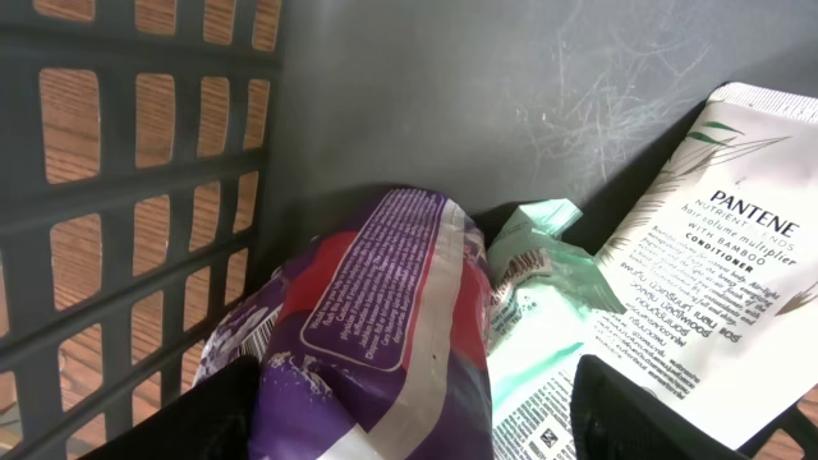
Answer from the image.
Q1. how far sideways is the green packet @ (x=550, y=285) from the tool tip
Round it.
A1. 4 cm to the right

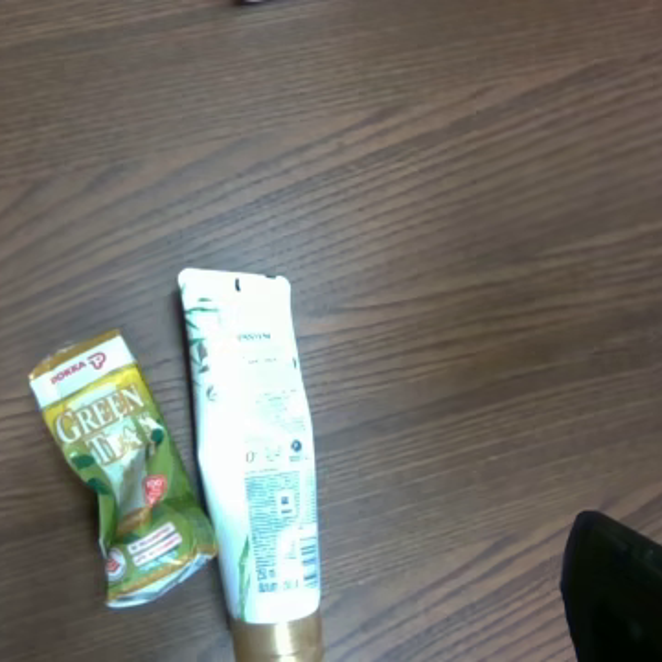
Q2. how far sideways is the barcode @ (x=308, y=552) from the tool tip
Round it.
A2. 3 cm to the right

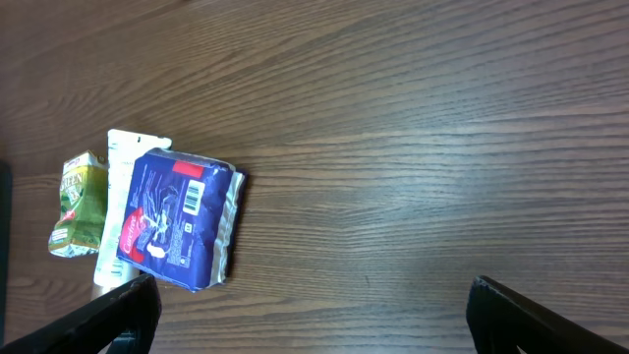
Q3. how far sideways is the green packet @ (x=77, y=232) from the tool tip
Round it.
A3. 29 cm to the left

